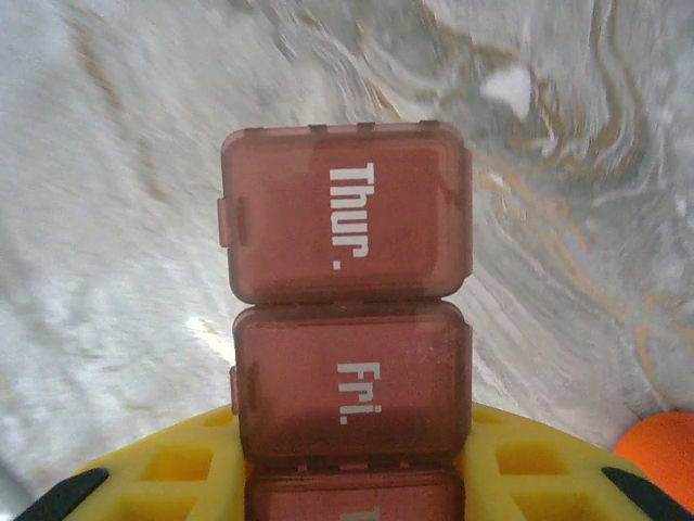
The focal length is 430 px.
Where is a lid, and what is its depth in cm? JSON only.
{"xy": [355, 212], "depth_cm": 6.6}
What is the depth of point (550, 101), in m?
0.168
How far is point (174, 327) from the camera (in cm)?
20.2
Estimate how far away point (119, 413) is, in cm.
20.7
